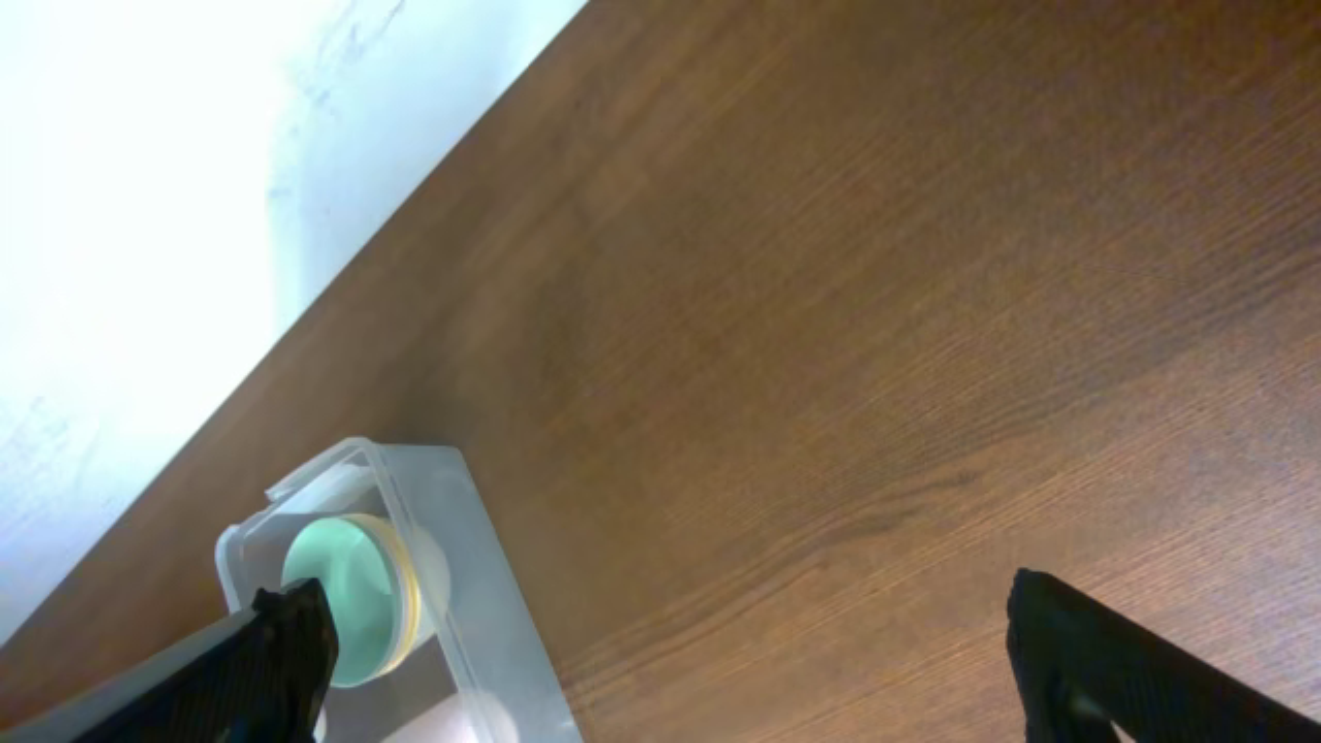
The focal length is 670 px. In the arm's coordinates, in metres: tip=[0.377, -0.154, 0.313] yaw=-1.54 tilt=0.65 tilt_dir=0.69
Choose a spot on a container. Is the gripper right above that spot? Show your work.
Container: at (479, 673)
Spot straight below the gripper: (895, 468)
Offset right in the picture ≈ -0.248 m
Offset up in the picture ≈ -0.135 m
Picture right, in the arm's axes = (cos(yaw), sin(yaw)) = (cos(-1.54), sin(-1.54)) = (0.031, -1.000)
Picture up, in the arm's axes = (-sin(yaw), cos(yaw)) = (1.000, 0.031)
Move = offset right × picture right + offset up × picture up = -0.248 × (0.031, -1.000) + (-0.135) × (1.000, 0.031) = (-0.143, 0.244) m
New position = tip + move = (0.377, -0.154) + (-0.143, 0.244) = (0.234, 0.090) m
Distance to move = √((-0.143)² + 0.244²) = 0.283 m
Lined up (within 0.02 m)? 0.283 ≥ 0.02, so no
